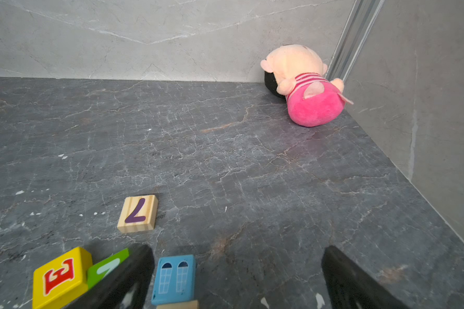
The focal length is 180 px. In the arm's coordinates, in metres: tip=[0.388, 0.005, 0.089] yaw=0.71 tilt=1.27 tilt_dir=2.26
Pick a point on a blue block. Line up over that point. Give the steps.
Blue block: at (174, 280)
Going straight down, the gripper lands at: (234, 288)
Error right in the picture: about -0.048 m
Error up in the picture: about 0.000 m
Picture right, in the arm's axes = (cos(yaw), sin(yaw)) = (cos(0.71), sin(0.71)) = (0.758, 0.652)
Picture up, in the arm's axes = (-sin(yaw), cos(yaw)) = (-0.652, 0.758)
Move = error right * picture right + error up * picture up = -0.048 * (0.758, 0.652) + 0.000 * (-0.652, 0.758) = (-0.036, -0.031) m
New position = tip + move = (0.388, 0.005) + (-0.036, -0.031) = (0.352, -0.026) m
Distance to move = sqrt((-0.036)^2 + (-0.031)^2) = 0.048 m
Lined up already (within 0.02 m)? 0.048 >= 0.02, so no
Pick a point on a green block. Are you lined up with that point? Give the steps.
Green block: at (98, 271)
Going straight down, the gripper lands at: (234, 288)
Error right in the picture: about -0.110 m
Error up in the picture: about 0.005 m
Picture right, in the arm's axes = (cos(yaw), sin(yaw)) = (cos(0.71), sin(0.71)) = (0.758, 0.652)
Picture up, in the arm's axes = (-sin(yaw), cos(yaw)) = (-0.652, 0.758)
Move = error right * picture right + error up * picture up = -0.110 * (0.758, 0.652) + 0.005 * (-0.652, 0.758) = (-0.087, -0.068) m
New position = tip + move = (0.388, 0.005) + (-0.087, -0.068) = (0.301, -0.063) m
Distance to move = sqrt((-0.087)^2 + (-0.068)^2) = 0.110 m
Lined up (within 0.02 m)? 0.110 >= 0.02, so no
